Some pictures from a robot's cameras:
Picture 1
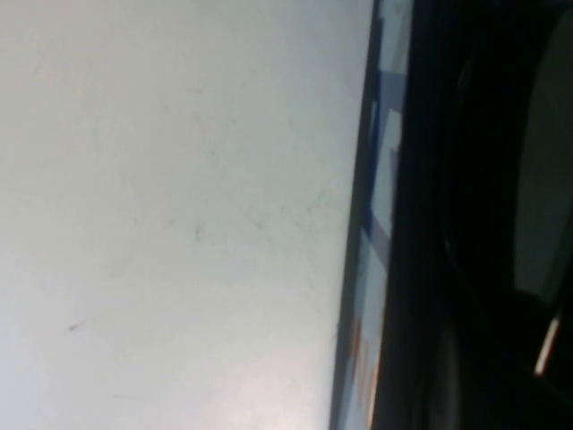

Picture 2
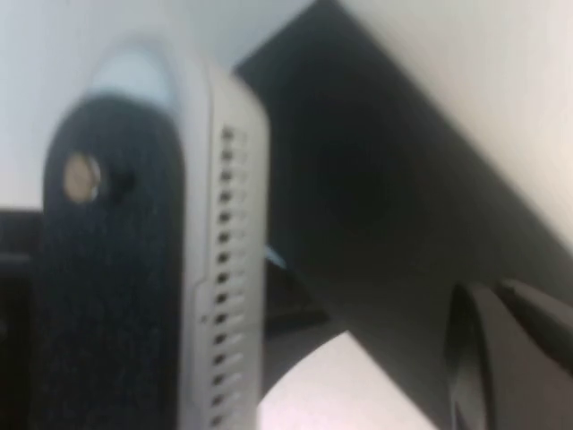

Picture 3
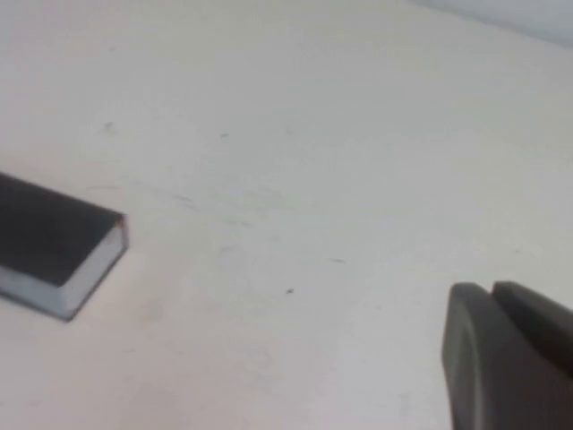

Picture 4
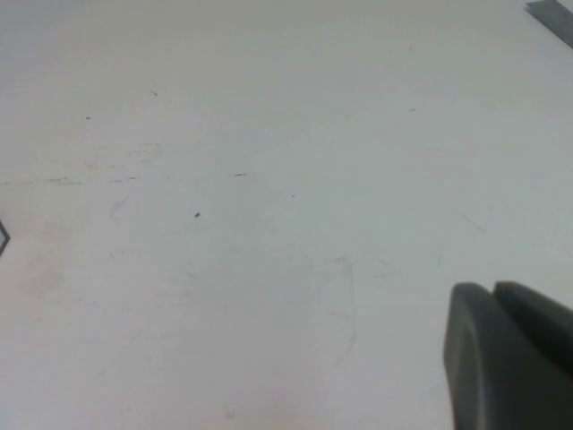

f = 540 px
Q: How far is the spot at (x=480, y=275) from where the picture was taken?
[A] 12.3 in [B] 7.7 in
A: [A]
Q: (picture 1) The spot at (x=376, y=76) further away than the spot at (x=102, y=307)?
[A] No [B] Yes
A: [A]
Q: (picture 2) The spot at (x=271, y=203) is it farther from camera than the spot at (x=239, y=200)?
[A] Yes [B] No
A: [A]
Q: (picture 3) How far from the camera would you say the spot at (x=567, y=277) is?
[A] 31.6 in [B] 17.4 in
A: [B]
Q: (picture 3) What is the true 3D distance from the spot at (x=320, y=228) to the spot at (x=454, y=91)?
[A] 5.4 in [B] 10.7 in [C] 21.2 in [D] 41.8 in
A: [B]
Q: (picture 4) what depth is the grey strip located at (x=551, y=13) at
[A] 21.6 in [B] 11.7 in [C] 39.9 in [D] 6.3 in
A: [A]
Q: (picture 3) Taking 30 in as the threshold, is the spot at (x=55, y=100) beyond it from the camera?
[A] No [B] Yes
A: [A]
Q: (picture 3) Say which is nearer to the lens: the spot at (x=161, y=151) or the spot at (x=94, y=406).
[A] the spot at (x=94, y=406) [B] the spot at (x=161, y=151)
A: [A]
